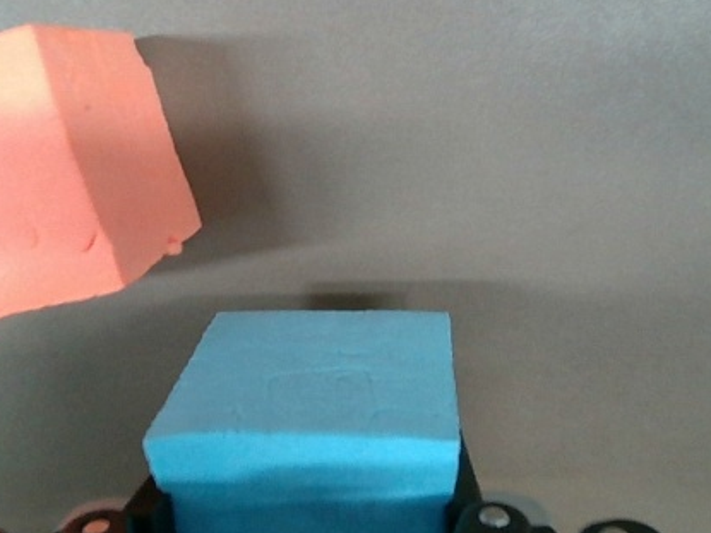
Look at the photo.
In this image, the depth of pixel (470, 215) is roughly 197 millimetres.
Seen from the camera, pixel (561, 108) lies at a depth of 186 millimetres.
Pixel (269, 149) lies at roughly 197 millimetres from the camera.
The real-world distance between pixel (60, 379) and pixel (269, 149) is approximately 108 millimetres.
Pixel (401, 273) sits 204 millimetres from the camera.
Pixel (16, 504) is at a depth of 244 millimetres.
Pixel (681, 468) has a depth from the camera of 215 millimetres.
Seen from the camera, pixel (60, 379) lies at a depth of 228 millimetres.
